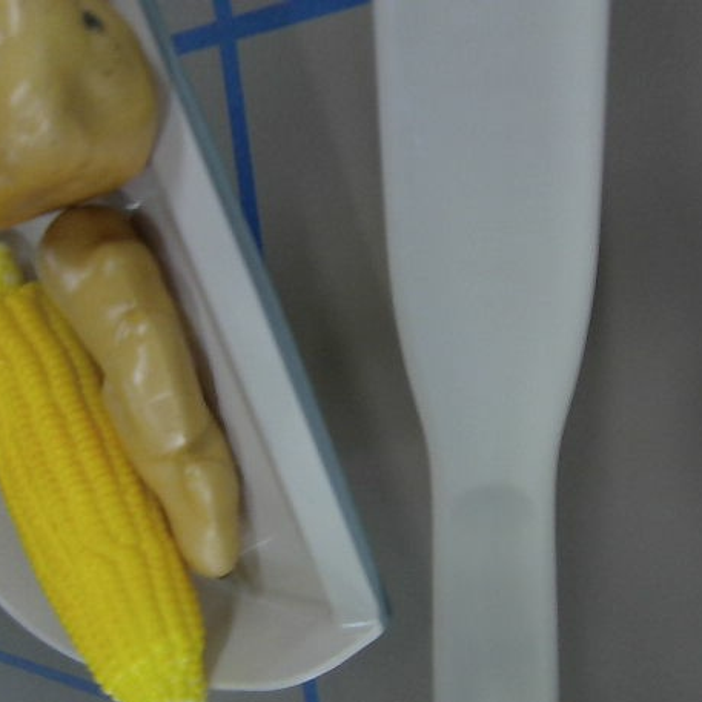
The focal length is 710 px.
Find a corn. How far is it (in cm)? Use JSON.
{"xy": [102, 553], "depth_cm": 24.4}
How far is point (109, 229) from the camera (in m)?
0.228
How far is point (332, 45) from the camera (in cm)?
30.4
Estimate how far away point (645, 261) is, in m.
0.264
